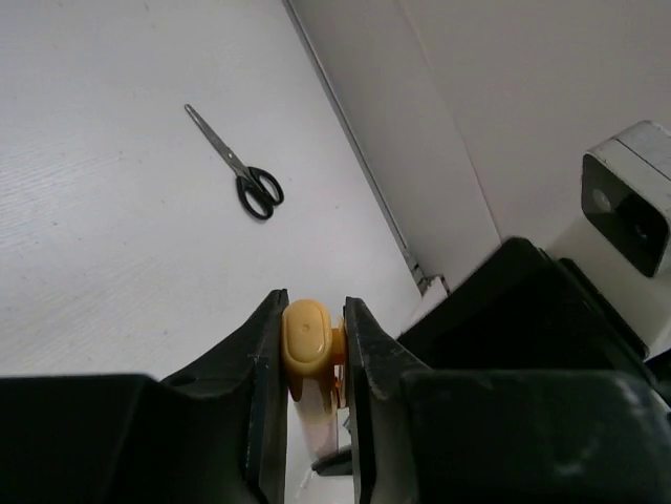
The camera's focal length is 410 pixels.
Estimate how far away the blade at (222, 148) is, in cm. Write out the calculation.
Actual size ≈ 9.8 cm
Endpoints: (185, 105), (244, 173)
Size in the image = sqrt((244 - 185)^2 + (173 - 105)^2) = 90 px
Distance from the camera = focal length * actual size / size in the image = 410 * 9.8 / 90 = 44.6 cm
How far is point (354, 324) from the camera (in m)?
0.108
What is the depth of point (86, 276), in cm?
34.3
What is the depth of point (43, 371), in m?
0.307
